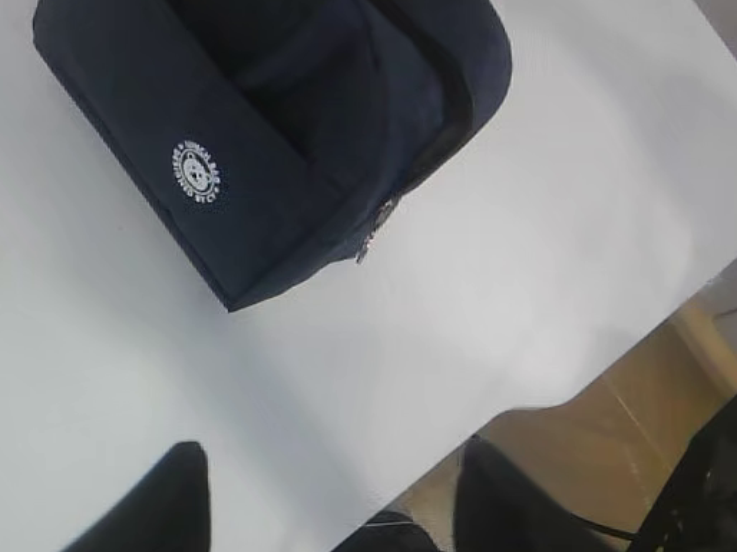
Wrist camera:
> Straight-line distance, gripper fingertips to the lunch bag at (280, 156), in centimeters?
27 cm
